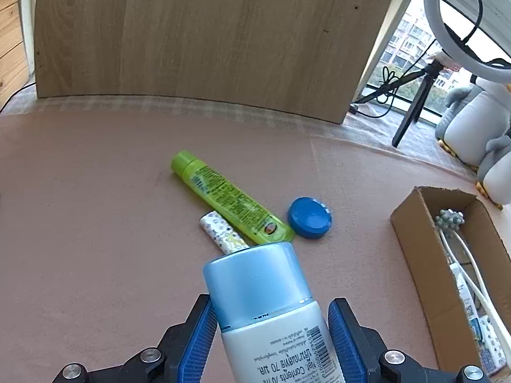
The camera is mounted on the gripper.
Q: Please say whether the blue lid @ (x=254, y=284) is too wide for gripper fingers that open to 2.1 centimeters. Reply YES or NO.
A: YES
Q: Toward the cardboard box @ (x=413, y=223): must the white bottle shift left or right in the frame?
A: right
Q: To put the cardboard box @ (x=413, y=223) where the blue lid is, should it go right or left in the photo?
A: left
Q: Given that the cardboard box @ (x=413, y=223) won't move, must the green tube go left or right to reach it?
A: right
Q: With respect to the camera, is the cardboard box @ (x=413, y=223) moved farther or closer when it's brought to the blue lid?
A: closer
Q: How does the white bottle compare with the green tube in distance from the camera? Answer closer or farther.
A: closer
